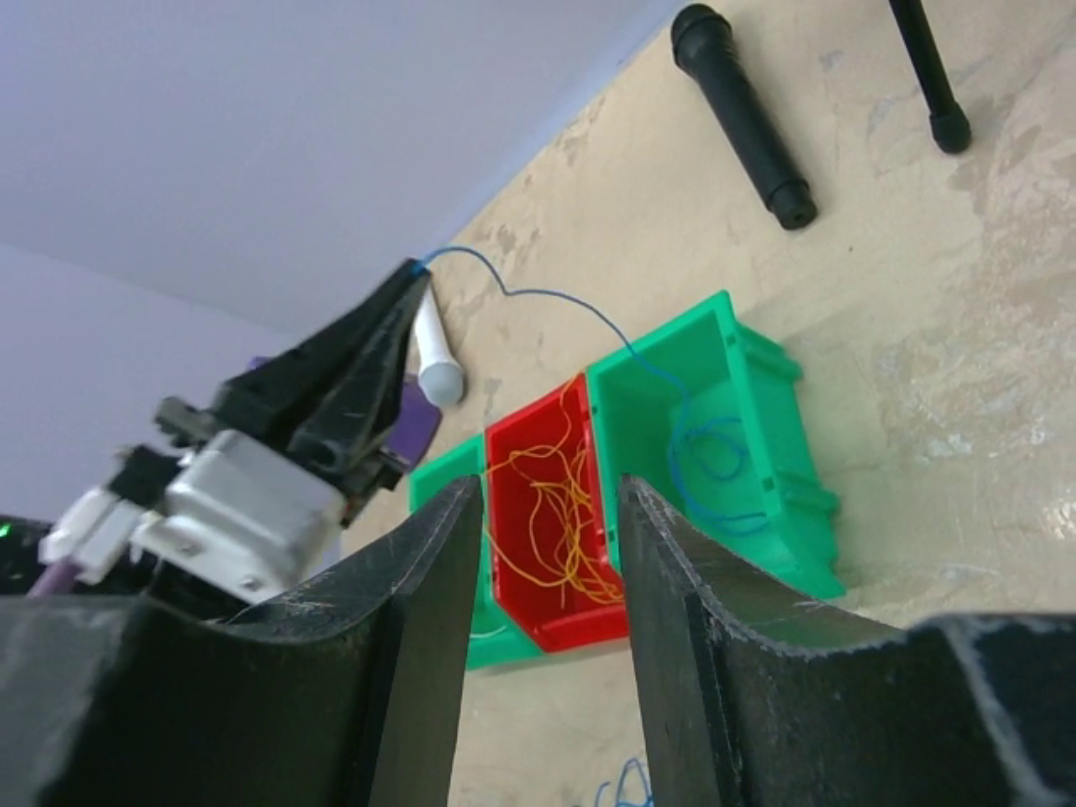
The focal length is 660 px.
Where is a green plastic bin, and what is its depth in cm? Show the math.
Position in the image: (737, 374)
Opposite edges: (600, 467), (805, 441)
Apparent span = √((805 − 600)² + (467 − 441)²) = 207 px
Physical span ≈ 12.8 cm
Depth = focal length × physical span ÷ apparent span = 660 × 12.8 ÷ 207 = 40.8 cm
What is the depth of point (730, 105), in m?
0.486
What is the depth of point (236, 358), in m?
0.971
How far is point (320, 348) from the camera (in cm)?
26.9
